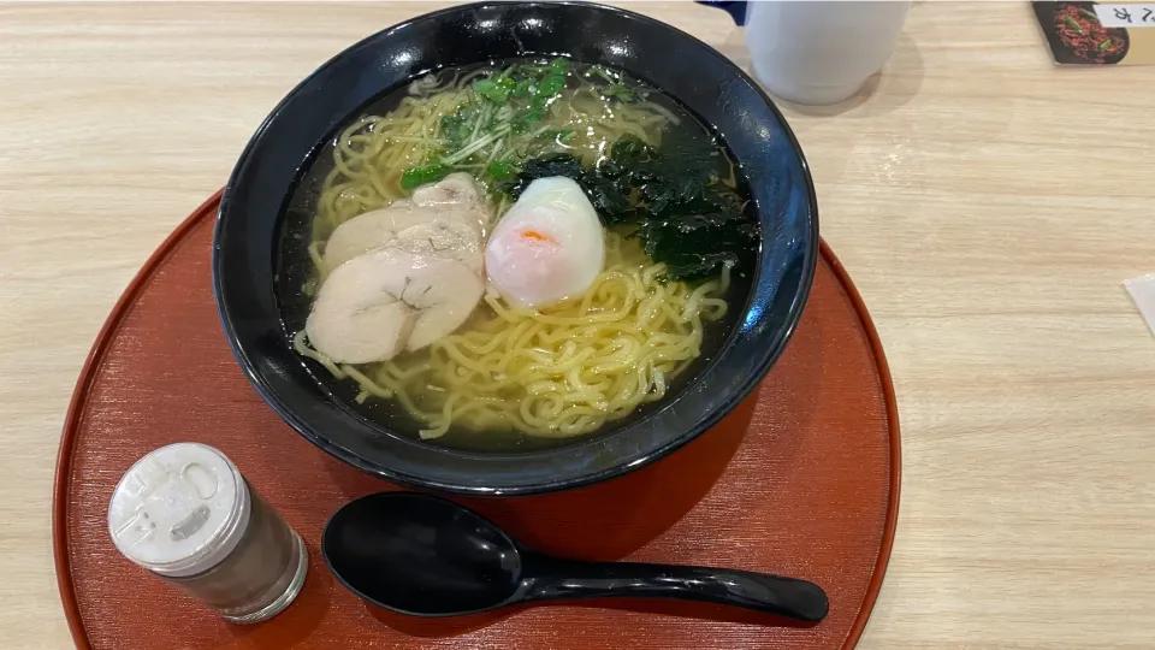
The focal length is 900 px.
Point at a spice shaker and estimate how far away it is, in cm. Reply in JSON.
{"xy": [207, 532], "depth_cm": 26.5}
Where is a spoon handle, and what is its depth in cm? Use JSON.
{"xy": [677, 586], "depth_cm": 29.4}
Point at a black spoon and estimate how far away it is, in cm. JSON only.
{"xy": [509, 572], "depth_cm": 30.4}
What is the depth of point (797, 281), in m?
0.303
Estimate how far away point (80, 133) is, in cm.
45.5
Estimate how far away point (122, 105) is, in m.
0.468
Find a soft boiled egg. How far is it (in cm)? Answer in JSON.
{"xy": [546, 244], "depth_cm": 35.2}
